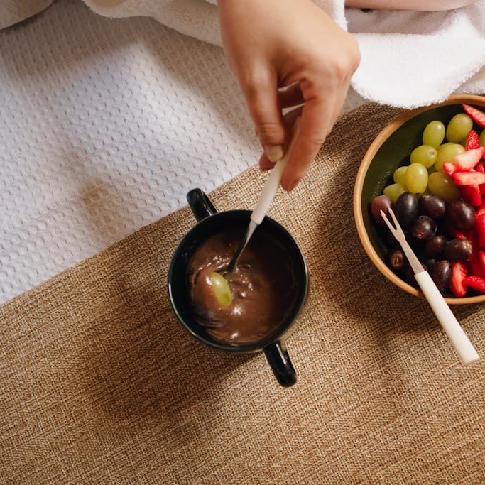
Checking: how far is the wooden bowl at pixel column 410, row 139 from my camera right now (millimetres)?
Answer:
623 mm from the camera.
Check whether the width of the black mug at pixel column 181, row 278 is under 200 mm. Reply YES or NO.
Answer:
YES.
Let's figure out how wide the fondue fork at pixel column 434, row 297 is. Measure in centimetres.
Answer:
Probably around 1.2 cm.
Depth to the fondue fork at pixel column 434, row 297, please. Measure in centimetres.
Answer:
55.8 cm.
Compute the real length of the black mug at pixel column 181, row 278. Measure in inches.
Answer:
Maybe 6.7 in.
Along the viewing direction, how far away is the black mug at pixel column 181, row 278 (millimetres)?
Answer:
It's 555 mm away.
